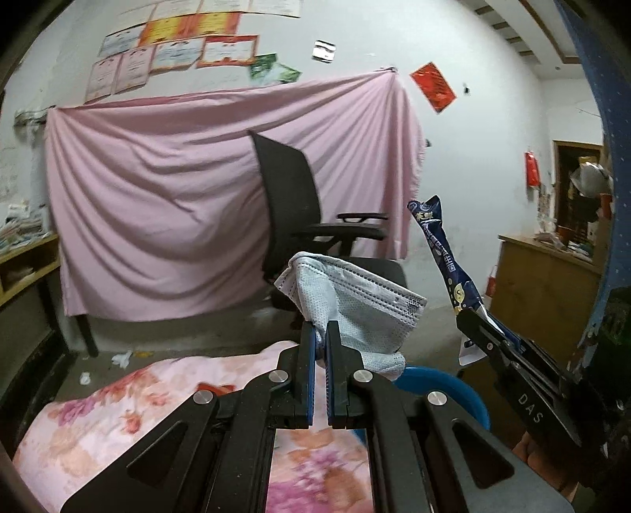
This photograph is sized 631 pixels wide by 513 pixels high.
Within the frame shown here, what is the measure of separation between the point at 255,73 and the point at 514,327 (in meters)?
1.460

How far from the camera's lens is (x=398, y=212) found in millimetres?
1143

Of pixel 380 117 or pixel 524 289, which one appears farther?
pixel 380 117

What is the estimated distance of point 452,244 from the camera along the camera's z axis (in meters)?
1.526

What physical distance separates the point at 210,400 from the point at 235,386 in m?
0.304

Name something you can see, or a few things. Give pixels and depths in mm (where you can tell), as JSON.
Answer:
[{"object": "wooden cabinet", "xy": [544, 284]}, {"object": "pink floral blanket", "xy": [118, 410]}, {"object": "blue bin", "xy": [446, 385], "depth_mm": 406}, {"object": "crumpled light-blue face mask", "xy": [355, 304], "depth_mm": 143}, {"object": "black office chair", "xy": [316, 221]}, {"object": "pink sheet", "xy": [158, 197], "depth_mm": 828}]

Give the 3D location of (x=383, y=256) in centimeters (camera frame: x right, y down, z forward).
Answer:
(35.5, -4.9, 124.6)

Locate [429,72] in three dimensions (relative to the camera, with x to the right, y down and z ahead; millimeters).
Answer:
(755, -1297, 1100)

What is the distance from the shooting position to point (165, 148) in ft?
2.543

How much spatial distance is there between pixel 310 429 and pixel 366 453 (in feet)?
0.254

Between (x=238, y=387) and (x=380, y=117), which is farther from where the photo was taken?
(x=380, y=117)

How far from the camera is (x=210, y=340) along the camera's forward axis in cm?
114.3

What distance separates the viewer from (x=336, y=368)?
0.277 feet

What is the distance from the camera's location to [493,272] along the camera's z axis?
1808mm

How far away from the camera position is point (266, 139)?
698mm

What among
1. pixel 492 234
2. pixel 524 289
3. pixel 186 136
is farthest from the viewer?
pixel 492 234

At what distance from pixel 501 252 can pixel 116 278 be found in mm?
1500

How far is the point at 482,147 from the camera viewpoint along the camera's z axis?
4.616 ft
